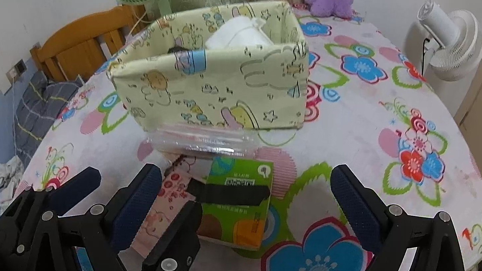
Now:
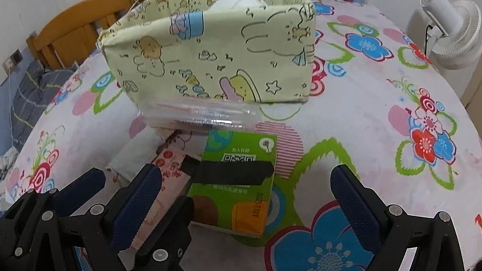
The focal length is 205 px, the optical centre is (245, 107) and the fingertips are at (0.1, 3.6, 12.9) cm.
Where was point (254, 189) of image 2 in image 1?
[253, 209]
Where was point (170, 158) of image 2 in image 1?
[177, 180]
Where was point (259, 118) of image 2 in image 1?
[258, 144]
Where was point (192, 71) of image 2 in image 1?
[196, 102]
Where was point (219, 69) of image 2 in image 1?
[221, 100]
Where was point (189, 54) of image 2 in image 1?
[193, 87]
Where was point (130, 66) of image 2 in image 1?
[138, 95]
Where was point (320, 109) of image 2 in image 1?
[314, 135]
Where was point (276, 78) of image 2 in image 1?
[272, 108]
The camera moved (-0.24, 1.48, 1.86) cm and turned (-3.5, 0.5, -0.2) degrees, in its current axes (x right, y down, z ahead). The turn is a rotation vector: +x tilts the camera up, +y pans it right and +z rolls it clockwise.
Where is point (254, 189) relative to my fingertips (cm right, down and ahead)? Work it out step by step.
Match in image 1: (253, 209)
Lens distortion: small
With the camera's turn undone = (253, 209) rotated by (3.5, -0.5, 0.2) degrees = (251, 194)
Parallax in y = 194 − 189 = 5 px, too small to triangulate
Depth ≈ 12.0 cm
Right of the camera ≈ 0.5 cm
Down from the camera ≈ 5.1 cm
Offset = (right, down, depth) − fingertips = (0.5, 5.1, 12.0) − (0.1, 3.6, 12.9) = (0.4, 1.5, -0.9) cm
Between the fingers? maybe
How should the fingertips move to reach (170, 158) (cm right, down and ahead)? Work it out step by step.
Match in image 1: (177, 180)
Lens distortion: small
With the camera's turn undone = (177, 180) rotated by (3.5, -0.5, 0.2) degrees = (176, 166)
Parallax in y = 166 − 158 = 8 px, too small to triangulate
Depth ≈ 16.4 cm
Right of the camera ≈ -6.5 cm
Down from the camera ≈ 4.4 cm
Offset = (right, down, depth) − fingertips = (-6.5, 4.4, 16.4) − (0.1, 3.6, 12.9) = (-6.6, 0.8, 3.5) cm
Between the fingers? no
